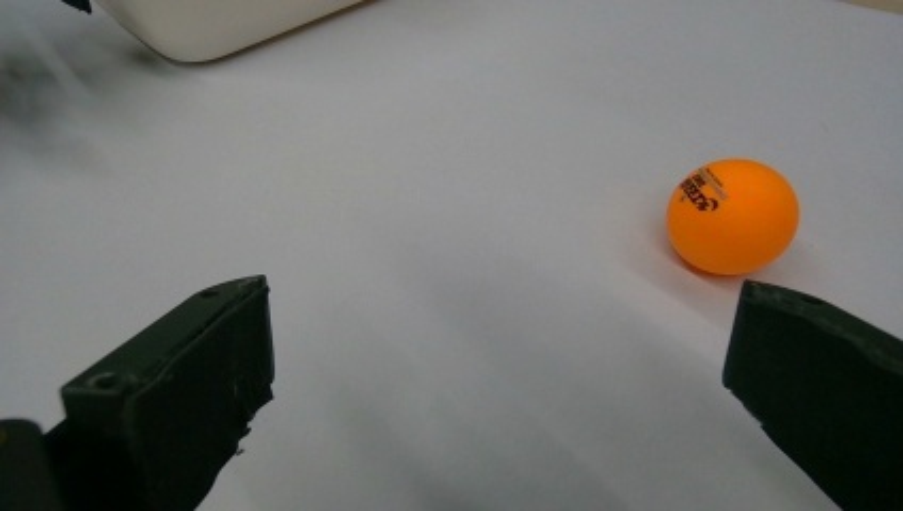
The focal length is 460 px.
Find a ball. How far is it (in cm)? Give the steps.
Pixel: (733, 213)
Endpoints: (733, 158), (733, 275)
Size in pixels = 275 - 158 = 117 px
Actual size ~ 3.9 cm
Distance from the camera = focal length * actual size / size in pixels = 460 * 3.9 / 117 = 15.3 cm
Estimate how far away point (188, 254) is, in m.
0.191
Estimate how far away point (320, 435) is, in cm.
13.8
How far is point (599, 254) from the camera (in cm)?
17.6
